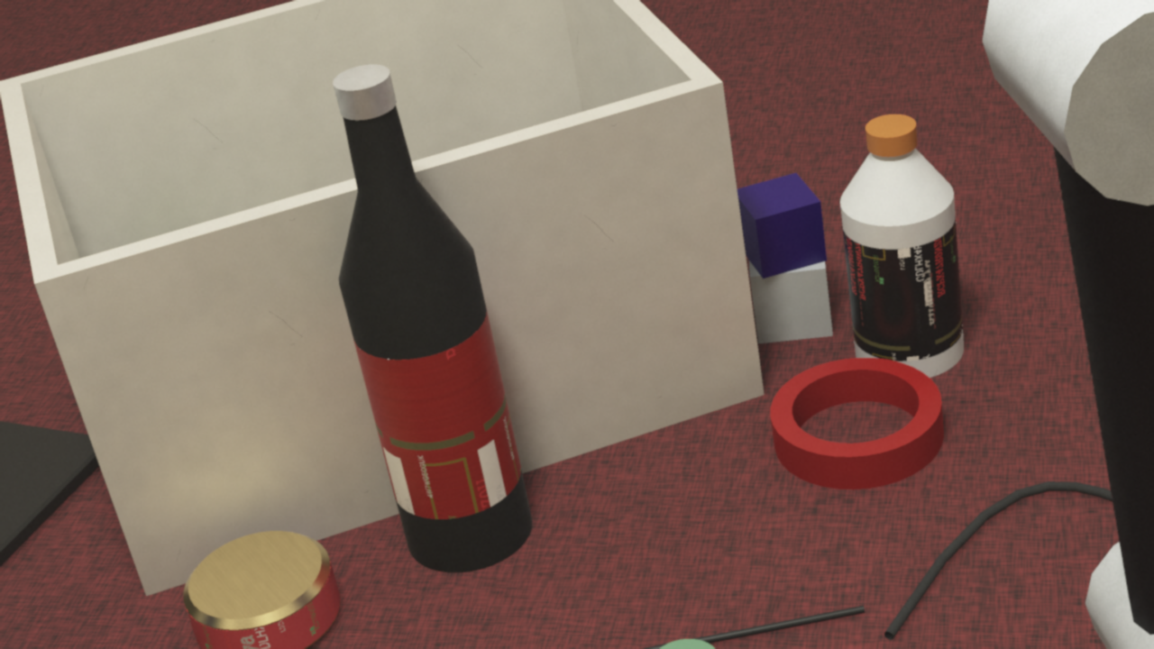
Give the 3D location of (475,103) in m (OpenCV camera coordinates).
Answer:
(-0.073, -0.158, 1.408)

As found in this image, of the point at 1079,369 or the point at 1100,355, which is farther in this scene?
the point at 1079,369

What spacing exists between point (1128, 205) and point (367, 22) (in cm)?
83.0

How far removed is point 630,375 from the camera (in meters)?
1.208

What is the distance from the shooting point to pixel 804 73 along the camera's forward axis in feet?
5.337

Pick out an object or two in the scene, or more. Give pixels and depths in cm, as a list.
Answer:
- cube (782, 225): 125.0 cm
- bottle (425, 349): 106.3 cm

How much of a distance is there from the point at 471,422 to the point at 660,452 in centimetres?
16.3

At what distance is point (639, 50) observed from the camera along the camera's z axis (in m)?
1.232

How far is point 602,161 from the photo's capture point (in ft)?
3.713

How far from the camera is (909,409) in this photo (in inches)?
47.40

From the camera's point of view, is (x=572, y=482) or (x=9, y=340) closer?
(x=572, y=482)

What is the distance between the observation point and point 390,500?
47.10 inches

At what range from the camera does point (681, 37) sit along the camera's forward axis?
1.726m

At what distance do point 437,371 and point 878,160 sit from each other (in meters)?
0.305

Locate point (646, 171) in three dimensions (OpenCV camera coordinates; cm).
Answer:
(4.1, -8.9, 114.4)

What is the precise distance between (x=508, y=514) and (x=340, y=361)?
13.1 centimetres

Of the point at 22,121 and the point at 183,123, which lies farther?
the point at 183,123

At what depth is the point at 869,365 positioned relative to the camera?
1.214 meters
